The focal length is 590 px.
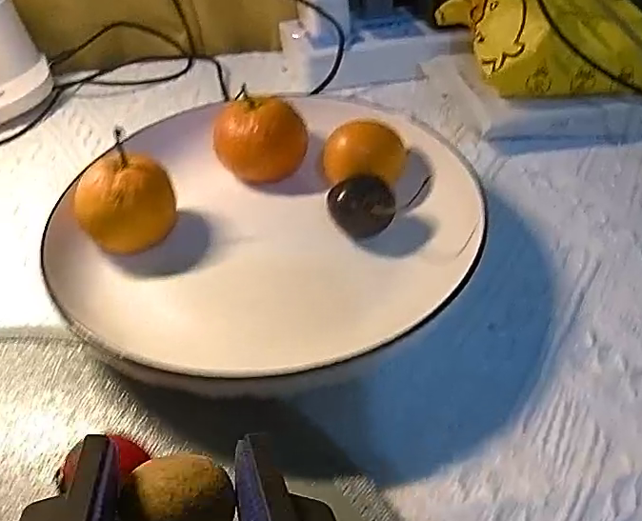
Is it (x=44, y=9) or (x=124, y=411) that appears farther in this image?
(x=44, y=9)

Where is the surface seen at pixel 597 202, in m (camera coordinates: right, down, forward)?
(0.140, -0.030, 0.269)

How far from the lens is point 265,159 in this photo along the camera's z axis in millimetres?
262

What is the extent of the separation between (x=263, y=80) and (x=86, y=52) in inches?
6.13

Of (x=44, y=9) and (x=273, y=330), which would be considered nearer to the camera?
(x=273, y=330)

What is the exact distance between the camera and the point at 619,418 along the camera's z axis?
18.3 cm

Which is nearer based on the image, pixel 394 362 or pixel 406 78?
pixel 394 362

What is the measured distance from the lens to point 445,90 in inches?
12.92

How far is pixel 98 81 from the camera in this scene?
373mm

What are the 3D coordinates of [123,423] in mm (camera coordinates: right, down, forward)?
(-66, 56, 185)

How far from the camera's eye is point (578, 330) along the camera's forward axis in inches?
8.37

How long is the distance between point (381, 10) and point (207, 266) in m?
0.249

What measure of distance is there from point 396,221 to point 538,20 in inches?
5.70

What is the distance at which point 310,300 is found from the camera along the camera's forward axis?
222mm

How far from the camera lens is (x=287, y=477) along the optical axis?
6.75 inches

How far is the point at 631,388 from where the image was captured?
0.191m

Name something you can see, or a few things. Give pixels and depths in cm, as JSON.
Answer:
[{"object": "yellow bag", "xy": [556, 53], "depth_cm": 28.2}, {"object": "white plate", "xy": [278, 323], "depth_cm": 21.4}]

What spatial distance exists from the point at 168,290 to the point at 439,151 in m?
0.133
